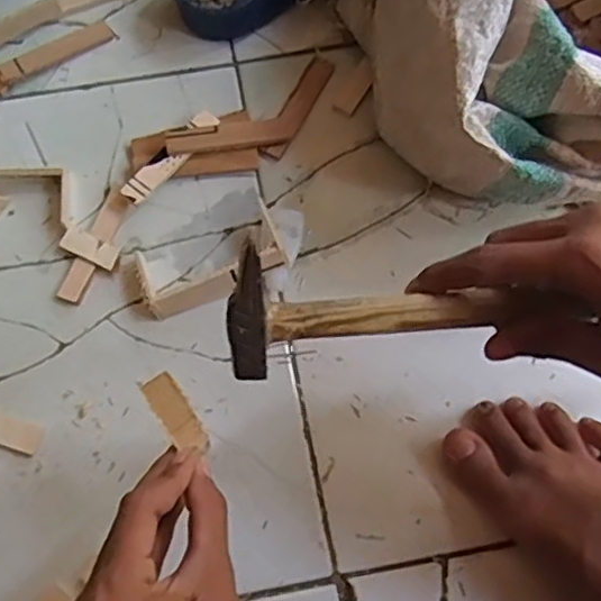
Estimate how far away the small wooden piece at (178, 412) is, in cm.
39.6
